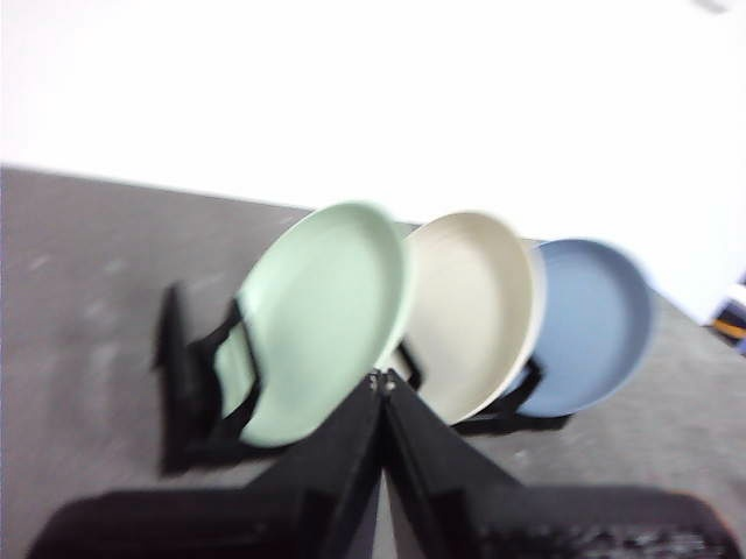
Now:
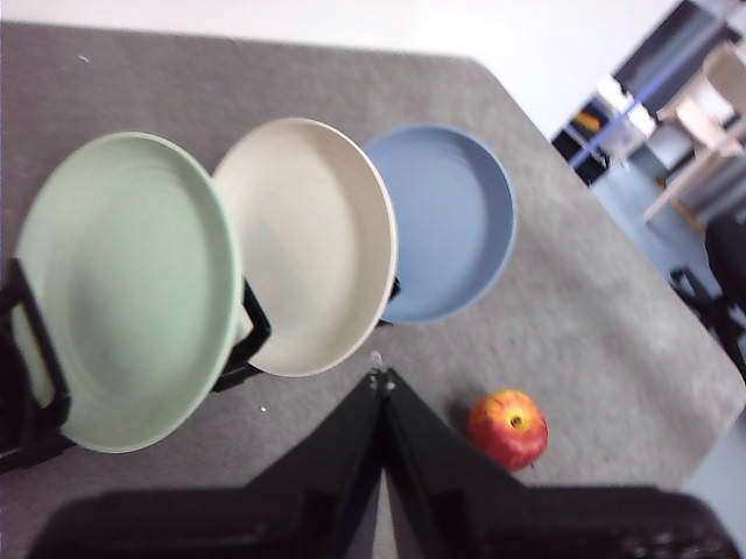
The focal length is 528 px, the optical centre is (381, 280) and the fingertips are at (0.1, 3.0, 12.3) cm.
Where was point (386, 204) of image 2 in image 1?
[530, 271]
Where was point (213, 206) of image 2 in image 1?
[395, 245]
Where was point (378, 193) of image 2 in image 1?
[523, 264]
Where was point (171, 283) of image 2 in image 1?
[348, 320]
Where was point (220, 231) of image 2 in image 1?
[397, 265]
